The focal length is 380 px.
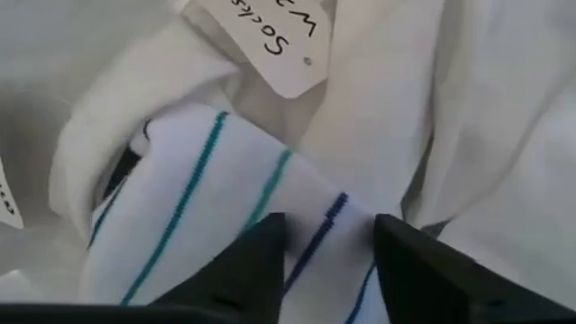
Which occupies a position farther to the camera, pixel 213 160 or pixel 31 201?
pixel 31 201

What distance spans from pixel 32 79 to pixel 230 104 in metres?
0.076

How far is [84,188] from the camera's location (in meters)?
0.113

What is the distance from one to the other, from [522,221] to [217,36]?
0.116 metres

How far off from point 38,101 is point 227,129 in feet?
0.259

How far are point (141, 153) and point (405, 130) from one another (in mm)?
79

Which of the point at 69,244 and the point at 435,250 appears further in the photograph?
the point at 69,244

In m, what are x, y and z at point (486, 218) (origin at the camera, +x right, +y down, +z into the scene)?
(0.065, 0.018, 0.126)

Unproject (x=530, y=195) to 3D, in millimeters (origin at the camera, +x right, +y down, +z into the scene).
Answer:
(78, 11, 123)

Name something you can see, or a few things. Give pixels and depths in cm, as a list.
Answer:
- striped sock [327, 232]: 11.5 cm

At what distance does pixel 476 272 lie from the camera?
0.068m

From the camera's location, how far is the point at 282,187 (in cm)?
11.2

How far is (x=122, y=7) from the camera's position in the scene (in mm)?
131

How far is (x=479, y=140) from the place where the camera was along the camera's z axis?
0.121 meters

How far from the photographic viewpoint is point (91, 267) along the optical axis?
111 millimetres

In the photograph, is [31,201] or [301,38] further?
[31,201]

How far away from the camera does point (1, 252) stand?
0.148m

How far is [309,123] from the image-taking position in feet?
0.407
